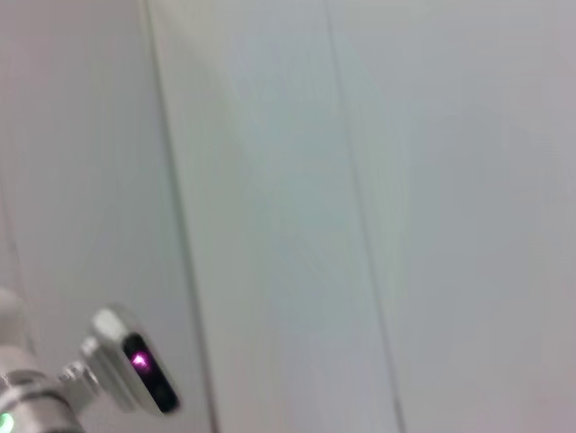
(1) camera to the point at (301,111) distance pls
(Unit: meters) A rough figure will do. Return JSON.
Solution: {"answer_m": 0.81}
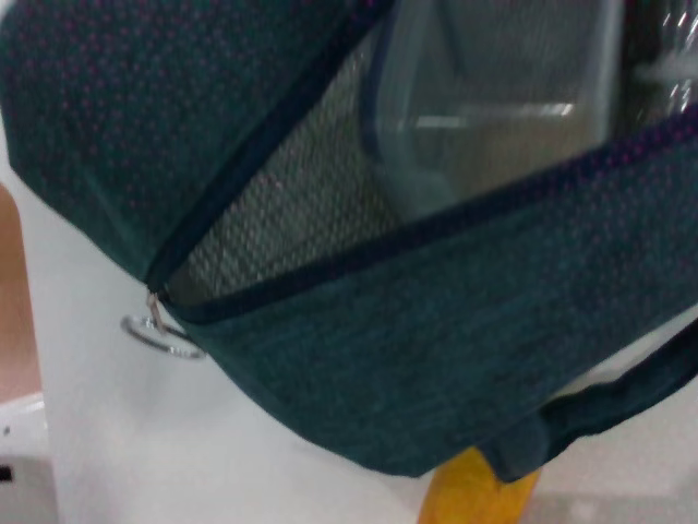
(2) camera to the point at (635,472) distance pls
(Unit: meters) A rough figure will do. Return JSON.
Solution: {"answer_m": 0.27}
